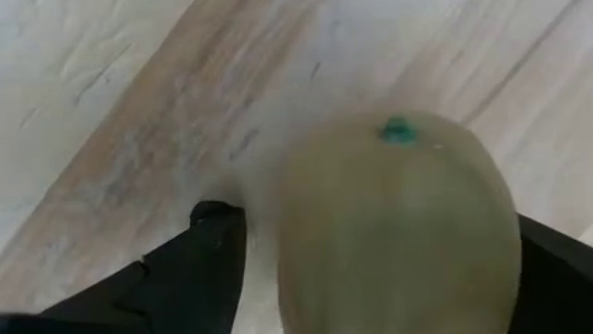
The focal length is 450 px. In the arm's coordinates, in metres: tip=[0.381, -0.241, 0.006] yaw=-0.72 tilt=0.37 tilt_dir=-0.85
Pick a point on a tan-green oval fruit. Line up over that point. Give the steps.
Tan-green oval fruit: at (401, 252)
Spot straight below the gripper: (355, 217)
Gap right in the image: about -0.007 m (measured parallel to the ground, though from here the point appears right of the landing spot)
Gap up in the image: about 0.014 m (measured parallel to the ground, though from here the point appears below the landing spot)
Image right, in the arm's axes = (cos(yaw), sin(yaw)) = (cos(-0.72), sin(-0.72)) = (0.752, -0.659)
Image up, in the arm's axes = (-sin(yaw), cos(yaw)) = (0.659, 0.752)
Move = gap right * image right + gap up * image up = -0.007 * (0.752, -0.659) + 0.014 * (0.659, 0.752) = (0.004, 0.015) m
New position = tip + move = (0.381, -0.241) + (0.004, 0.015) = (0.385, -0.226) m
Distance to move = sqrt(0.004^2 + 0.015^2) = 0.016 m
Lined up already (within 0.02 m)? 0.016 < 0.02, so yes
